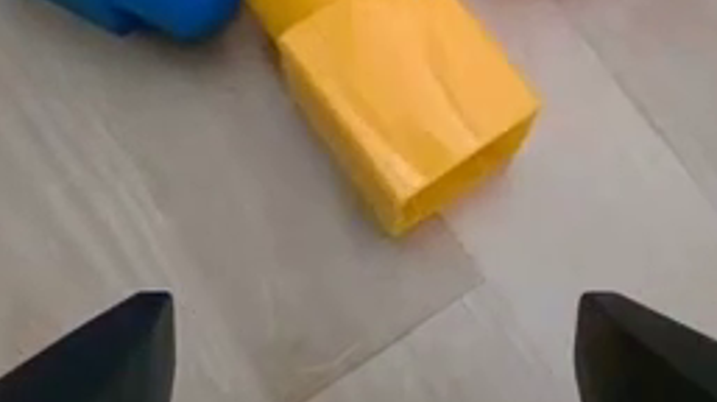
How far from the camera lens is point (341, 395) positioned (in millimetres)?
175

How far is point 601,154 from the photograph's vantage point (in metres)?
0.187

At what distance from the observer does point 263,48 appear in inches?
7.56

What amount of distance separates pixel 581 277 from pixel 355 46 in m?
0.065

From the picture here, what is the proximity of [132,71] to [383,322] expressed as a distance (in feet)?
0.247

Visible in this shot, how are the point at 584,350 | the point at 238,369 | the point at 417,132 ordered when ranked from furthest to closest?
the point at 238,369
the point at 417,132
the point at 584,350

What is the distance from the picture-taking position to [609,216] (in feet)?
0.604

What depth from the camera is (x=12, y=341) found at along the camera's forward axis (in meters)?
0.177

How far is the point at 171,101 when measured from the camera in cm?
18.9

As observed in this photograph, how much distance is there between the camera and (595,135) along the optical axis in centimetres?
18.8

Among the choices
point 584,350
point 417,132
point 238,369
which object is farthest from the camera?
point 238,369

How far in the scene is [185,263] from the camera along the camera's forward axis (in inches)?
7.13

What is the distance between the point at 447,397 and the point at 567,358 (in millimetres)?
24

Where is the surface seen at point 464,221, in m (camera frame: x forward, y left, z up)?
(0.184, -0.021, -0.004)

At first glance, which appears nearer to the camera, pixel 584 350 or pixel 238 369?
pixel 584 350

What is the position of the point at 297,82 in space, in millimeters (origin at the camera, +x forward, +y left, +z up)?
(165, 11, 22)

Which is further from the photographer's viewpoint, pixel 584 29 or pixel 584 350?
pixel 584 29

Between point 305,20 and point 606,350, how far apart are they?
0.282ft

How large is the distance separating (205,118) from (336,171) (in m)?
0.030

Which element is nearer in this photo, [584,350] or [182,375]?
[584,350]

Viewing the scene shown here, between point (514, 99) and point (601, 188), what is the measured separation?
39mm

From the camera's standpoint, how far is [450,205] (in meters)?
0.185

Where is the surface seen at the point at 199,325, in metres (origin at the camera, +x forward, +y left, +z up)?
(0.178, 0.032, -0.025)
